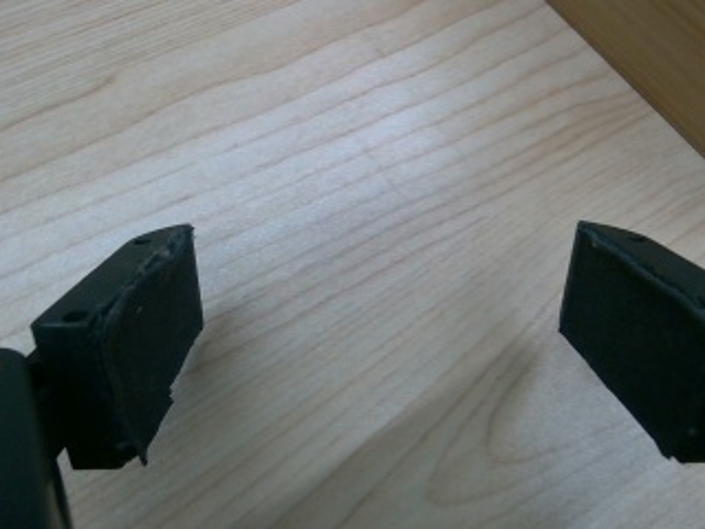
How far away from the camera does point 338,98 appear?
13.0 centimetres

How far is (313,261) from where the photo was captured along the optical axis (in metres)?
0.112

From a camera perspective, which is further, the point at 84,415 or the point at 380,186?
the point at 380,186

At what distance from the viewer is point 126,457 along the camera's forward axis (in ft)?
0.223

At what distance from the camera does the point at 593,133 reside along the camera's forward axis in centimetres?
13.3

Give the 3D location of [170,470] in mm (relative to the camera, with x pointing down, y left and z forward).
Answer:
(41, 36, 93)

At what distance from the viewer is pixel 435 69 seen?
0.449 ft

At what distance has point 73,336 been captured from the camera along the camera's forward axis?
6.1 centimetres

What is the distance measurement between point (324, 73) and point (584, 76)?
0.252 feet

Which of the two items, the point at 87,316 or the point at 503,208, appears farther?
the point at 503,208

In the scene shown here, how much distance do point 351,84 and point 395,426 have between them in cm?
9.0

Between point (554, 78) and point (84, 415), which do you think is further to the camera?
point (554, 78)

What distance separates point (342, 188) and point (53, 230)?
2.70 inches

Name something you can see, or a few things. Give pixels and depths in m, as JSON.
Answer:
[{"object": "box", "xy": [697, 89], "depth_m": 0.125}]

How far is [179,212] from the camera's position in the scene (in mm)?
114

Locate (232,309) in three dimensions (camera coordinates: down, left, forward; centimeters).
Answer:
(1.0, 2.7, 10.6)

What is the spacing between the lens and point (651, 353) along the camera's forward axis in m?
0.075

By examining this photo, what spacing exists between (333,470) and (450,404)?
0.028 m
